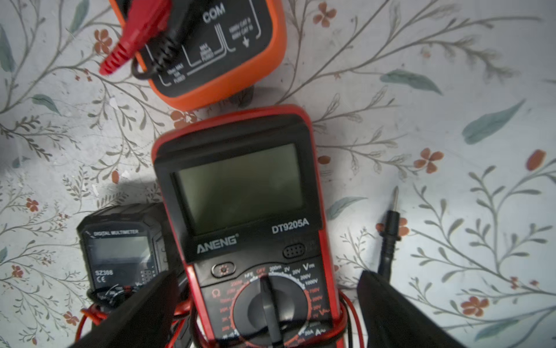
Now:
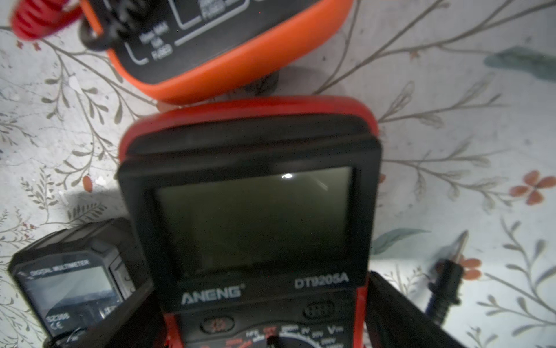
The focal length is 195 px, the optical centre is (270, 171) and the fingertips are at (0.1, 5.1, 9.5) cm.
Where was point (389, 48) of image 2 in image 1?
[321, 73]
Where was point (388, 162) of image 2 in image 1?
[331, 148]
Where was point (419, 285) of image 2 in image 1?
[366, 243]
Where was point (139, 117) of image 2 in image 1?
[158, 125]
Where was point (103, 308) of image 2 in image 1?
[140, 271]
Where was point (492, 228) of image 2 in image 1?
[408, 193]
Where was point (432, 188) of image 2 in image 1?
[363, 165]
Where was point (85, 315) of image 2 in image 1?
[125, 275]
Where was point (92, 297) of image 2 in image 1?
[134, 260]
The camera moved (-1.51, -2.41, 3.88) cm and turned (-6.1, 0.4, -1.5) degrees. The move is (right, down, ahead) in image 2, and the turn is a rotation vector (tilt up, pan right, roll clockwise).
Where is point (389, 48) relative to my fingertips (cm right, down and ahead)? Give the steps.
In image 1: (321, 73)
Lens distortion: small
Without the rotation = (321, 73) rotated by (6.1, -0.4, 1.5) degrees = (326, 47)
Disparity in x = 326 − 389 = -63 px
Pixels from centre = 326 − 270 = 56 px
Depth = (focal length × move right − pixels from centre × move ahead) ÷ disparity = (195 × (-1.51) − 56 × 3.88) ÷ (-63) = (-294.45 − 217.28) ÷ (-63) = -511.73 ÷ (-63) = 8.1 cm
Right of the camera ≈ 5.0 cm
Down from the camera ≈ -4.7 cm
Offset = (right, down, depth) − fingertips = (5.0, -4.7, 8.1) − (0.1, 5.1, 9.5) = (4.9, -9.8, -1.4) cm
Between the fingers? no
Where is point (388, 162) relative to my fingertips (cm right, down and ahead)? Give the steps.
In image 1: (331, 148)
Lens distortion: small
Without the rotation = (331, 148) rotated by (6.1, -0.4, 1.5) degrees = (331, 128)
Disparity in x = 331 − 388 = -57 px
Pixels from centre = 331 − 270 = 61 px
Depth = (focal length × move right − pixels from centre × move ahead) ÷ disparity = (195 × (-1.51) − 61 × 3.88) ÷ (-57) = (-294.45 − 236.68) ÷ (-57) = -531.13 ÷ (-57) = 9.3 cm
Right of the camera = (x − centre x) × depth ÷ focal length = (388 − 270) × 9.3 ÷ 195 = 5.6 cm
Down from the camera = (y − centre y) × depth ÷ focal length = (162 − 171) × 9.3 ÷ 195 = -0.4 cm
Offset = (right, down, depth) − fingertips = (5.6, -0.4, 9.3) − (0.1, 5.1, 9.5) = (5.5, -5.5, -0.2) cm
Between the fingers? no
